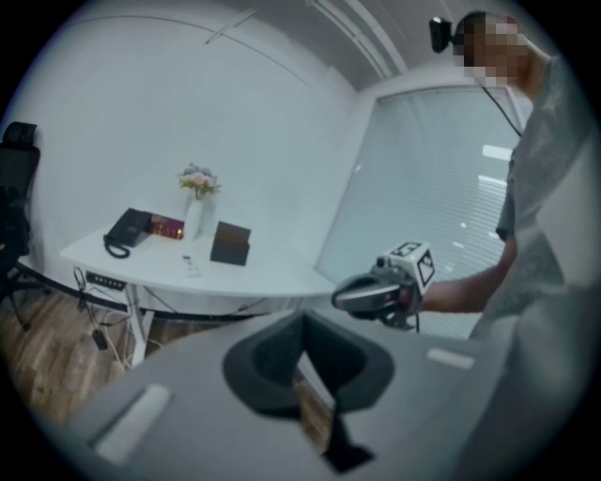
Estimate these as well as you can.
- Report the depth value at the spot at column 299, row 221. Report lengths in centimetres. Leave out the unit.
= 116.0
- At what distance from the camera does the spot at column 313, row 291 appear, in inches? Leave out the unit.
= 25.9
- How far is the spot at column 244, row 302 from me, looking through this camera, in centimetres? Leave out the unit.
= 110.7
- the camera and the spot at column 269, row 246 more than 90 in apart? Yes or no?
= no
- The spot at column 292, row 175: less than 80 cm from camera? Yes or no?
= no
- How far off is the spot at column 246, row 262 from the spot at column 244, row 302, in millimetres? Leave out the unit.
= 644
